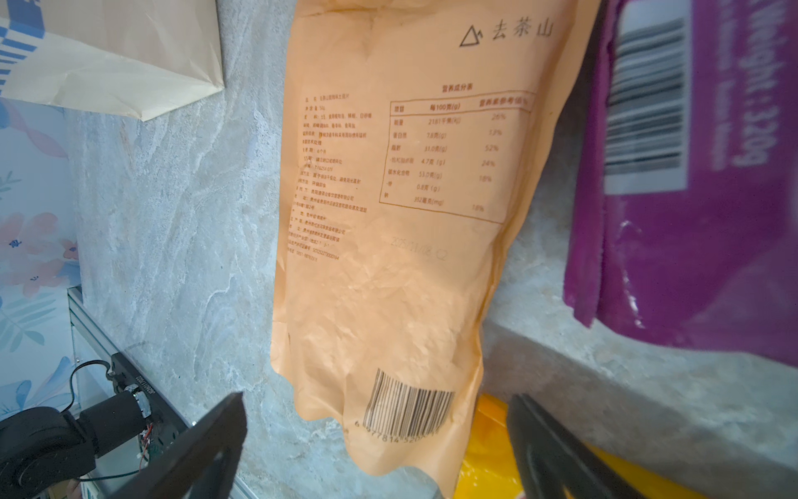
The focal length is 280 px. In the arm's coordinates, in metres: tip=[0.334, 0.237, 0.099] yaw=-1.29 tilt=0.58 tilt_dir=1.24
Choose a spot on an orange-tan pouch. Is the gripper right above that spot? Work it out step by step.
Orange-tan pouch: pixel (387, 260)
Where the gripper would land: (425, 354)
Error right in the image ≈ -0.026 m
Error up in the image ≈ 0.038 m
Image right, in the arm's axes = (cos(yaw), sin(yaw)) = (cos(-1.29), sin(-1.29)) = (0.277, -0.961)
Image up, in the arm's axes = (-sin(yaw), cos(yaw)) = (0.961, 0.277)
Move = error right · image right + error up · image up = -0.026 · (0.277, -0.961) + 0.038 · (0.961, 0.277) = (0.029, 0.036) m
New position = tip + move = (0.334, 0.237) + (0.029, 0.036) = (0.363, 0.273) m
Distance to move = √(0.029² + 0.036²) = 0.046 m
Lined up (within 0.02 m)? 0.046 ≥ 0.02, so no
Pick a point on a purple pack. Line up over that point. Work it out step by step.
Purple pack: pixel (690, 217)
Where the gripper would land: (425, 354)
Error right in the image ≈ 0.078 m
Error up in the image ≈ 0.062 m
Image right, in the arm's axes = (cos(yaw), sin(yaw)) = (cos(-1.29), sin(-1.29)) = (0.277, -0.961)
Image up, in the arm's axes = (-sin(yaw), cos(yaw)) = (0.961, 0.277)
Move = error right · image right + error up · image up = 0.078 · (0.277, -0.961) + 0.062 · (0.961, 0.277) = (0.081, -0.058) m
New position = tip + move = (0.334, 0.237) + (0.081, -0.058) = (0.415, 0.179) m
Distance to move = √(0.081² + (-0.058)²) = 0.100 m
Lined up already (within 0.02 m)? 0.100 ≥ 0.02, so no
